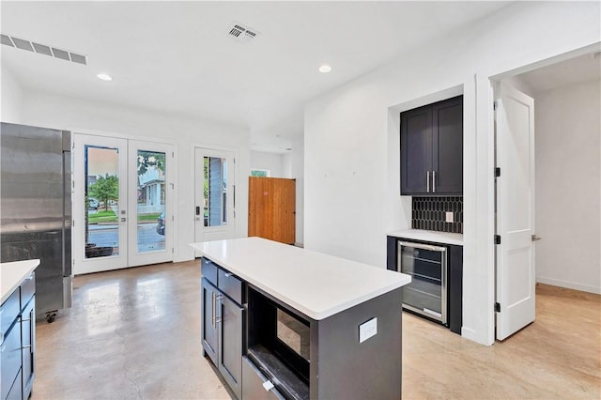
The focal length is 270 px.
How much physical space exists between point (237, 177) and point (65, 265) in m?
3.69

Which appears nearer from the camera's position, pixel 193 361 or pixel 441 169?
pixel 193 361

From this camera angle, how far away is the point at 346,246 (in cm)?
382

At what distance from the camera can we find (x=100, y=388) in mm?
1914

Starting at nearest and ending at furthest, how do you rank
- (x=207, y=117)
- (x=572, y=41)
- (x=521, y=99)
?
(x=572, y=41) < (x=521, y=99) < (x=207, y=117)

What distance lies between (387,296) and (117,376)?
212 cm

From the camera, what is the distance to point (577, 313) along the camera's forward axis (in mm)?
3062

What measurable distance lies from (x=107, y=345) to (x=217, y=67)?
3266 mm

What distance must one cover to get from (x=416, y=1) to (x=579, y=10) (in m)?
1.13

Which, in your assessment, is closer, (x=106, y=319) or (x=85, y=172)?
(x=106, y=319)

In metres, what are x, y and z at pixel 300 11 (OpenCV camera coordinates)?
(0.00, -1.68, 2.38)

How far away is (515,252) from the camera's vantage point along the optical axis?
2.59 metres

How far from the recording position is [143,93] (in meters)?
4.26

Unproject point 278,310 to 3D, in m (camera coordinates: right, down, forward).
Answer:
(-0.14, 0.68, 1.66)

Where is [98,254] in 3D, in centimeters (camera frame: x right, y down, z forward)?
(-360, 98, 475)

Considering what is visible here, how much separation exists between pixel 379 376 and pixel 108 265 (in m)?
5.21

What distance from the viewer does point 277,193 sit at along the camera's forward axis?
24.8ft

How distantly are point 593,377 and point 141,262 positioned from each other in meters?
6.14

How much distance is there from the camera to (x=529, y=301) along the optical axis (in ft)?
9.10

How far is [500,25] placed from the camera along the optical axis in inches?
92.1

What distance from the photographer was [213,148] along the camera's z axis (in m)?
5.94

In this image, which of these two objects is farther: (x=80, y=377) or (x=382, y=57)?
(x=382, y=57)

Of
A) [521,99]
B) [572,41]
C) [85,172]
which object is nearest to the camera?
[572,41]
